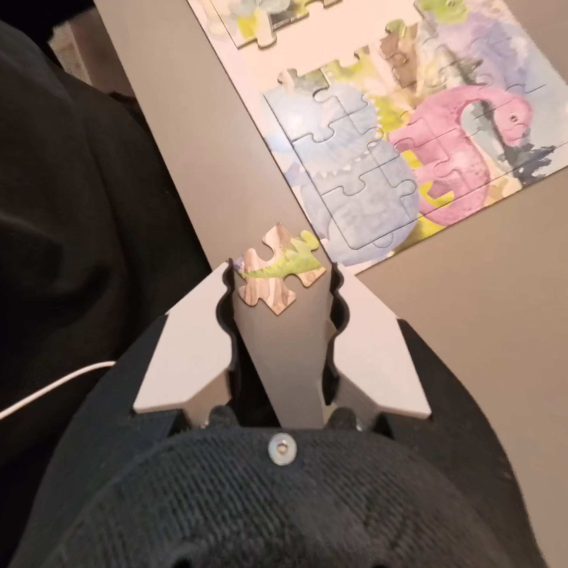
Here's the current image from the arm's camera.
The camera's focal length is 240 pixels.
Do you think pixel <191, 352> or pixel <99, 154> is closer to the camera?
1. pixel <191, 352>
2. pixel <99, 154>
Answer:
1.
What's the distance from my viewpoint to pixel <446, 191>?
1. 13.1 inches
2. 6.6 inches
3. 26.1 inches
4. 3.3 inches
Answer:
2.
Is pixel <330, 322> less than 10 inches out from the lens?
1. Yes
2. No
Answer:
1.
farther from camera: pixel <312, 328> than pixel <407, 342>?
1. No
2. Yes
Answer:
2.
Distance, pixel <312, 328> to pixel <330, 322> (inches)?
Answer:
0.5 inches
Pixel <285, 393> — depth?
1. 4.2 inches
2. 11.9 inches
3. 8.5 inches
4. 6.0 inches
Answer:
4.
